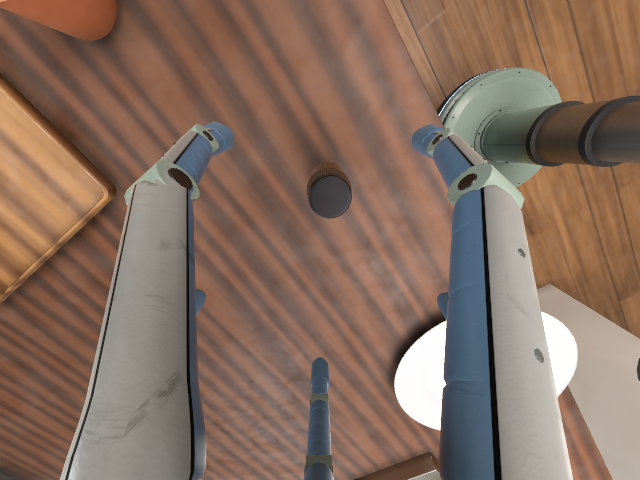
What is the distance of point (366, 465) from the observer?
1.664 ft

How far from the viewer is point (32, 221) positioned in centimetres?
30.3

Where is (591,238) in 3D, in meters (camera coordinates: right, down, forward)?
(1.467, -0.008, 1.290)

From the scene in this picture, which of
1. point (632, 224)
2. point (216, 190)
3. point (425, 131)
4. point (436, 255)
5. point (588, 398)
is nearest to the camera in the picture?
point (425, 131)

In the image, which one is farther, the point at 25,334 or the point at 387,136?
the point at 25,334

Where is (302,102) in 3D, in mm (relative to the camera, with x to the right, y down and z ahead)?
(-19, -148, 257)

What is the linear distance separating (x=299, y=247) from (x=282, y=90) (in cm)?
18.2

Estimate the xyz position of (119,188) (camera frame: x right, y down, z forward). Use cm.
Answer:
(-24.6, -6.3, 29.3)

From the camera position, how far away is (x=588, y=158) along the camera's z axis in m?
0.540

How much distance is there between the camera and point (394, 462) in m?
0.502

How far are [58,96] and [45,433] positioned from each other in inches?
25.23

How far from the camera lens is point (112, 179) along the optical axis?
289 millimetres

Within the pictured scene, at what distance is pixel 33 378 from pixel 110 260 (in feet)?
1.030

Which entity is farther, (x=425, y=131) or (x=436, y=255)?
(x=436, y=255)

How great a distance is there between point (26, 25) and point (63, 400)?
0.575 m

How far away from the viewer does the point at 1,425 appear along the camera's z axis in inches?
18.42

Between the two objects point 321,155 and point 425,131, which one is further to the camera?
point 321,155

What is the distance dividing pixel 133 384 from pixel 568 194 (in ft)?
5.743

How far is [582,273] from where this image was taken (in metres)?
1.370

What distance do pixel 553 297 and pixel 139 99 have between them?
1.891 m

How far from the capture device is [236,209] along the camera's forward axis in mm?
301

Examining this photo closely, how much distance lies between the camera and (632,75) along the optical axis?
101.4cm

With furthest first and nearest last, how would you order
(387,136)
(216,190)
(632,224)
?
1. (632,224)
2. (216,190)
3. (387,136)
